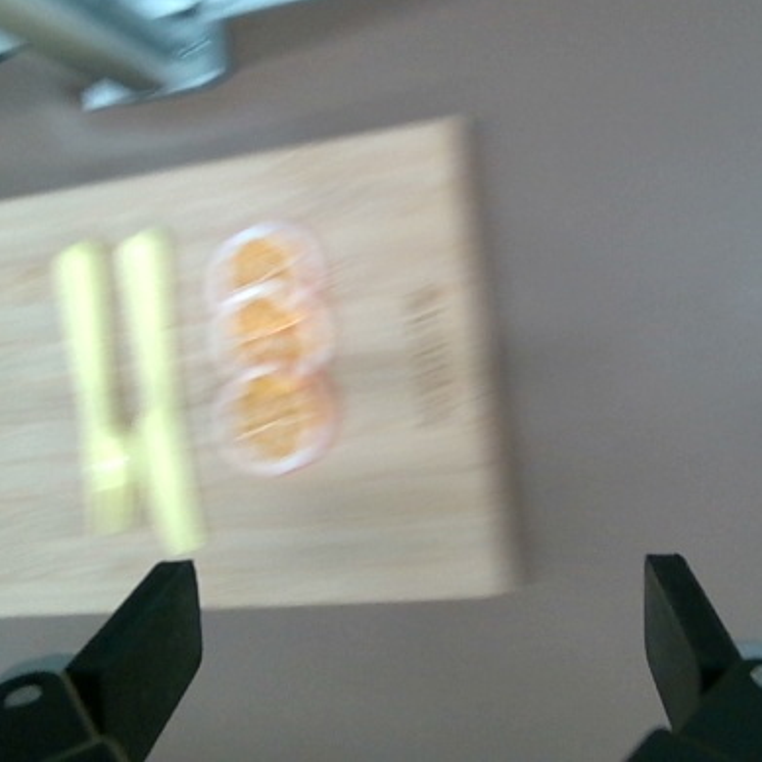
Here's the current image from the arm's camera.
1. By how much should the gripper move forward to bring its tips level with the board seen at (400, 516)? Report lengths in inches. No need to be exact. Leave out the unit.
8
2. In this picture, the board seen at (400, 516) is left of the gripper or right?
left
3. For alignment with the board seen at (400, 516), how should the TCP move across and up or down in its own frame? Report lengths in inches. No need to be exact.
1 to the left, 3 down
